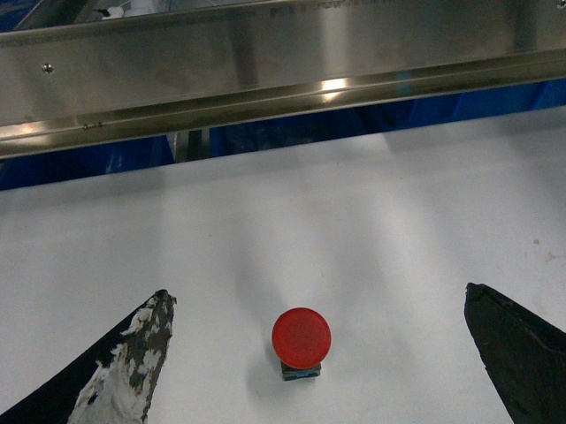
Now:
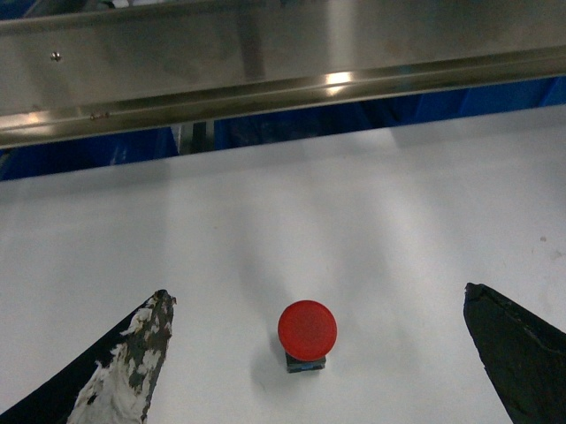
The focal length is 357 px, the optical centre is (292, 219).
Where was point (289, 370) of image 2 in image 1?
[284, 378]
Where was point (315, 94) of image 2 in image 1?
[308, 100]
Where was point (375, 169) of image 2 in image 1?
[369, 174]
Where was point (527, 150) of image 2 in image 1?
[520, 153]
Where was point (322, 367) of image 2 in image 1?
[317, 374]
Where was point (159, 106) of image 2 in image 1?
[153, 115]
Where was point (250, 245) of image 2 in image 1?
[245, 252]
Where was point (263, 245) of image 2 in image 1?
[258, 251]
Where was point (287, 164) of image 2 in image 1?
[282, 171]
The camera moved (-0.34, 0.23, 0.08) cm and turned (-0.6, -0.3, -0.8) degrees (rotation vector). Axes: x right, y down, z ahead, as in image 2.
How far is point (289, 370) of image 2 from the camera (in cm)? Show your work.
In image 1: (284, 378)
Lens distortion: small
With the camera's turn undone = (284, 378) rotated by (0.6, 0.3, 0.8) degrees = (284, 373)
Parallax in x = 284 - 289 = -5 px, too small to triangulate
Estimated depth ≈ 26.8 cm
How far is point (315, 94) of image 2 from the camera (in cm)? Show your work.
In image 1: (308, 100)
Lens distortion: small
With the camera's turn undone = (308, 100) rotated by (0.6, 0.3, 0.8) degrees = (312, 96)
Parallax in x = 312 - 315 = -3 px, too small to triangulate
Estimated depth ≈ 33.4 cm
